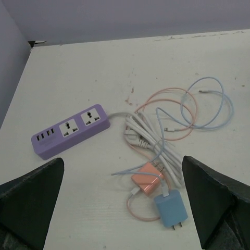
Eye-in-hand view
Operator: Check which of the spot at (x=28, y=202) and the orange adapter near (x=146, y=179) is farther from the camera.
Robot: the orange adapter near (x=146, y=179)
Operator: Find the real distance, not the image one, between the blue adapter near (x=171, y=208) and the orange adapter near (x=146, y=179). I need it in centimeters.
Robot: approximately 6.3 centimeters
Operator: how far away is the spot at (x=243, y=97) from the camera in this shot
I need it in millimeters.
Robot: approximately 435 millimeters
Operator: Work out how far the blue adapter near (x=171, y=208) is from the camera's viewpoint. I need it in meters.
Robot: approximately 0.308 meters
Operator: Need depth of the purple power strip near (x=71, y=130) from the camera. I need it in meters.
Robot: approximately 0.415 meters
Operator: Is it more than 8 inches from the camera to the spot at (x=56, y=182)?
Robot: no
